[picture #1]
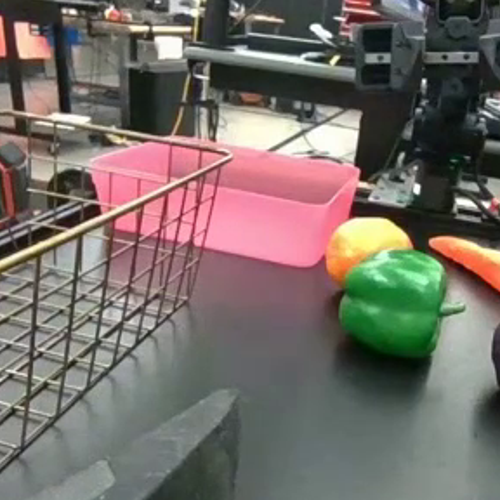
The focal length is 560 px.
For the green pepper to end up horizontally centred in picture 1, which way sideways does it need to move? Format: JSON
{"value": "left"}
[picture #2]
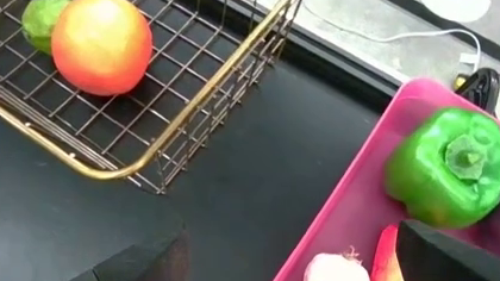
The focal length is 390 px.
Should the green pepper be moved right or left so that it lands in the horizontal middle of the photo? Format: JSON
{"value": "left"}
